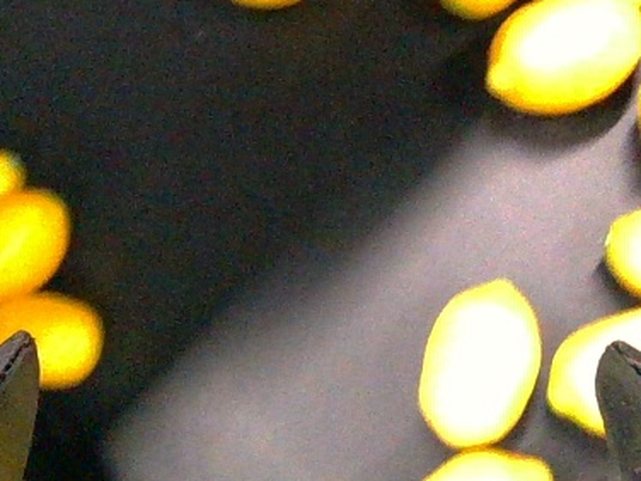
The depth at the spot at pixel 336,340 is 40.2 cm.
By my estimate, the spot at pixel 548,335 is 37.2 cm from the camera.
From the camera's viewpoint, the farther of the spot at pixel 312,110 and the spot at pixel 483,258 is the spot at pixel 312,110.
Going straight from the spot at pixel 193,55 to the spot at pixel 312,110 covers 11.3 cm.
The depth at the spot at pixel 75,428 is 41.7 cm.
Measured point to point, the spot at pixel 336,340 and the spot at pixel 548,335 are 11.5 cm apart.
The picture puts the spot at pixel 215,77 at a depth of 49.1 cm.
